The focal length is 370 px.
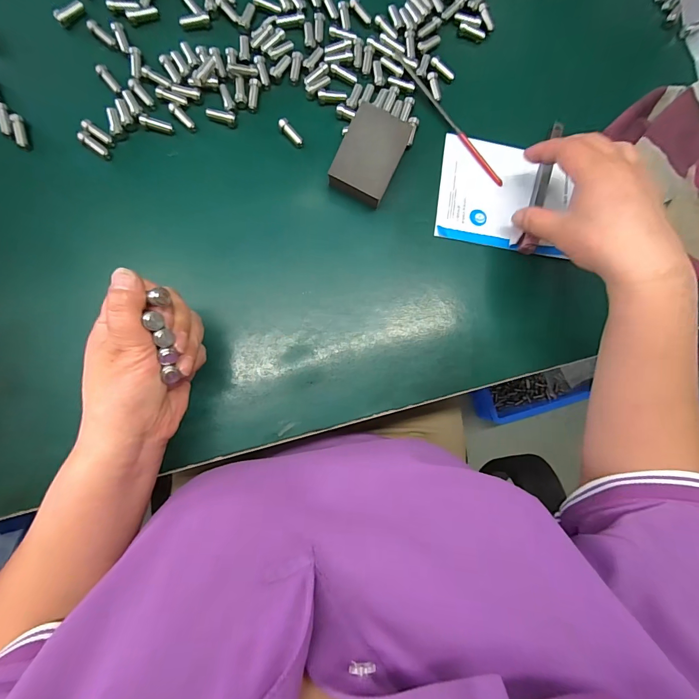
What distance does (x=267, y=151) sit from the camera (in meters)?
0.339

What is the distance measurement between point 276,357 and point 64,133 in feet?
0.867

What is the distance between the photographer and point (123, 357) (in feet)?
0.712

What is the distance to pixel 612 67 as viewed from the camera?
0.463m

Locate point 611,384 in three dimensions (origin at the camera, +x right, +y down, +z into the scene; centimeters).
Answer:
(20.4, 2.7, 28.5)

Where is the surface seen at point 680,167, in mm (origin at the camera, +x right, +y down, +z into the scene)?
(324, -178, 358)

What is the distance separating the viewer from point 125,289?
0.697 feet

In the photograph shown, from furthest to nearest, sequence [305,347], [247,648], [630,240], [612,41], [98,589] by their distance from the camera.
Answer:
[612,41] → [305,347] → [630,240] → [98,589] → [247,648]

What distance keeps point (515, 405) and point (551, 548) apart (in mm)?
956

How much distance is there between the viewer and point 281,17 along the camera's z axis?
0.347 m

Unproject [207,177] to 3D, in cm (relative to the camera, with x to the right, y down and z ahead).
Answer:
(-12.8, -15.5, 32.9)

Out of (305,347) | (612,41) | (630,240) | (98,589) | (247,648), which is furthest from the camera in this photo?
(612,41)

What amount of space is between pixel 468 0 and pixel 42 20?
1.312ft

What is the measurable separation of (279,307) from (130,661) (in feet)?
0.796

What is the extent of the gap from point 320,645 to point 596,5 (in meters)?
0.705

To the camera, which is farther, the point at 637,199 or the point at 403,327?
the point at 403,327

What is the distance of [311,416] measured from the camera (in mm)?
315

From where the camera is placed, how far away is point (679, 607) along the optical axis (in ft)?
0.611

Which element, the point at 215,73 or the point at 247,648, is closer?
the point at 247,648

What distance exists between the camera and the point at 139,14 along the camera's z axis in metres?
0.332

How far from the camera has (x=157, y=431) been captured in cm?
24.0

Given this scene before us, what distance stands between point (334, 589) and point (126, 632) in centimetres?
10.3
